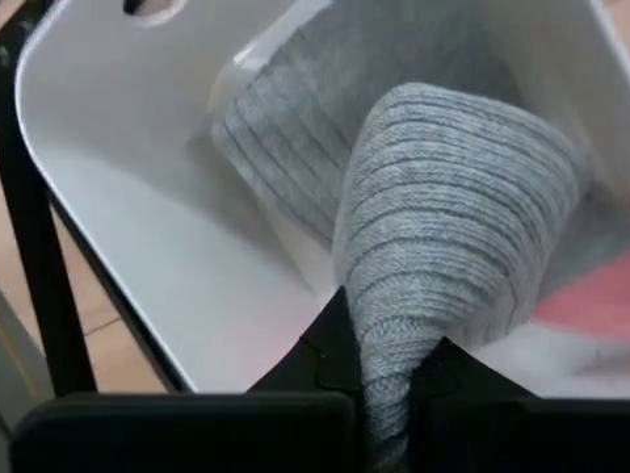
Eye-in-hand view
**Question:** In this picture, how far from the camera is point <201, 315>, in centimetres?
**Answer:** The camera is 14 centimetres from point <201, 315>.

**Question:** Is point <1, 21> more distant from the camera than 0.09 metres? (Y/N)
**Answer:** Y

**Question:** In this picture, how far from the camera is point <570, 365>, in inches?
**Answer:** Looks like 6 inches.

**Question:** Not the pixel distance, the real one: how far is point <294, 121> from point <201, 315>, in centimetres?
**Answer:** 7 centimetres or so.

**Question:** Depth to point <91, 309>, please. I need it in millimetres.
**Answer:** 264 millimetres or so.

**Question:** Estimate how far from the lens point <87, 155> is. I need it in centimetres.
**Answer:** Depth: 13 centimetres.

